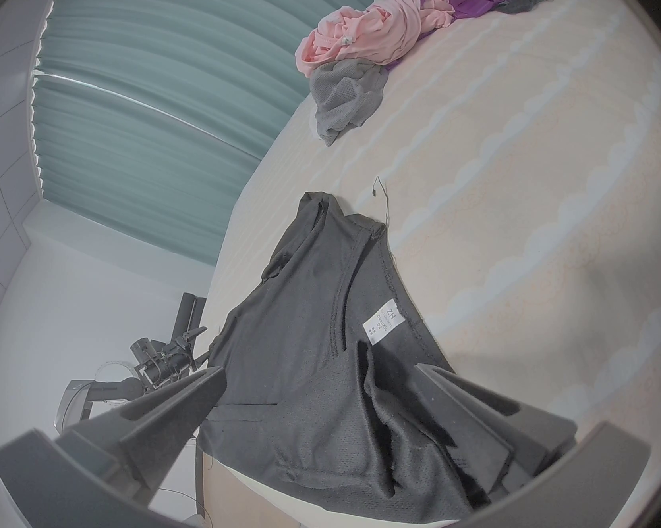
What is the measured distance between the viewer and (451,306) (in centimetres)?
11.8

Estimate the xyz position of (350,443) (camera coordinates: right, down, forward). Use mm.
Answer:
(15, 114, 105)

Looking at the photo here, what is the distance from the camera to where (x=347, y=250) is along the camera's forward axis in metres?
0.19

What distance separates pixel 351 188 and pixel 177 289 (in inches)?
97.14

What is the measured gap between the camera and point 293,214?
372 mm

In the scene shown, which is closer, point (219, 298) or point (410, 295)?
point (410, 295)

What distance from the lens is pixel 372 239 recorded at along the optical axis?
0.589 feet

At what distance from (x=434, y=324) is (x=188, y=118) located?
5.977ft

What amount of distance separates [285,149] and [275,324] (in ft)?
2.19

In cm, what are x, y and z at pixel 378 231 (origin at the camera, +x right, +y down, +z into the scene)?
(4.2, -2.8, 17.7)

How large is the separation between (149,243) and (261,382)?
2.64 metres

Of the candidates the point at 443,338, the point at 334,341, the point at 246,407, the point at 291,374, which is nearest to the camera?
the point at 443,338

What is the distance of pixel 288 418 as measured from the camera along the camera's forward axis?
0.16 metres

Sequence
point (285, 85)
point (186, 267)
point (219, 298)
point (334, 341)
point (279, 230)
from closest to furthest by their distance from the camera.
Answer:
point (334, 341) < point (279, 230) < point (219, 298) < point (285, 85) < point (186, 267)

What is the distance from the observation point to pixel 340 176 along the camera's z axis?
0.927 feet

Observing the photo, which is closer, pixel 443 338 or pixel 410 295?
pixel 443 338

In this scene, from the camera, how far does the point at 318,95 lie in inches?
11.74

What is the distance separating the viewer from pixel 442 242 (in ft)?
0.45

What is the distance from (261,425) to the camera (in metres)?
0.20

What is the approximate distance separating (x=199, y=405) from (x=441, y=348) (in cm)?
13.1

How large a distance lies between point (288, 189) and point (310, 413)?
1.444ft

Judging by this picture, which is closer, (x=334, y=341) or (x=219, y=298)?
(x=334, y=341)

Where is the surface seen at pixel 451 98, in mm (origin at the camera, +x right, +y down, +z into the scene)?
(129, -172, 163)
